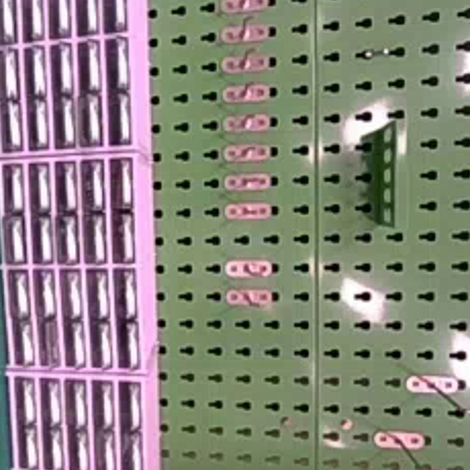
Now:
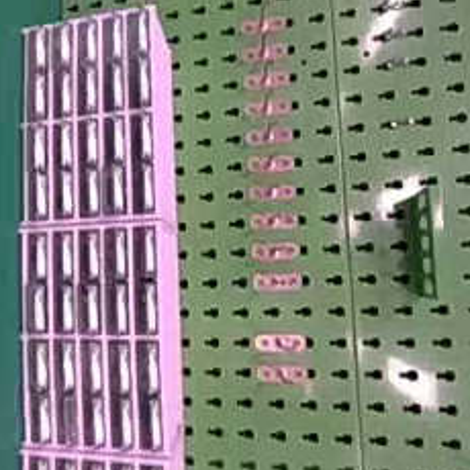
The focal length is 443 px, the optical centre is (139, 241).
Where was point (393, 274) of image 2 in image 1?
[356, 204]
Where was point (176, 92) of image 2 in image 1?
[152, 14]
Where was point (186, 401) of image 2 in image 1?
[160, 323]
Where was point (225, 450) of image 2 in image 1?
[195, 366]
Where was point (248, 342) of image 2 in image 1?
[219, 268]
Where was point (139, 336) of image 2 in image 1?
[117, 264]
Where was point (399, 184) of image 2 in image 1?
[368, 117]
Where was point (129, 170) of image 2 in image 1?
[105, 101]
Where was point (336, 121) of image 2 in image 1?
[312, 49]
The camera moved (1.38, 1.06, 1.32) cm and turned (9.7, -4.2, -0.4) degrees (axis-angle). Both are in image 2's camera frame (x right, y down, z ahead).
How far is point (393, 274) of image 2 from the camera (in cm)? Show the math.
Same point in image 1: (356, 204)
Lens distortion: small
With the camera's turn undone = (356, 204) rotated by (-9.7, 4.2, 0.4) degrees = (398, 281)
Disparity in y = 281 - 274 = 7 px, too small to triangulate
Depth ~ 69.2 cm
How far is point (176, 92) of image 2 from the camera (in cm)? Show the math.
Same point in image 1: (152, 14)
Lens distortion: small
With the camera's turn undone = (152, 14) rotated by (-9.7, 4.2, 0.4) degrees = (184, 101)
Disparity in y = 101 - 92 = 9 px, too small to triangulate
Depth ~ 82.0 cm
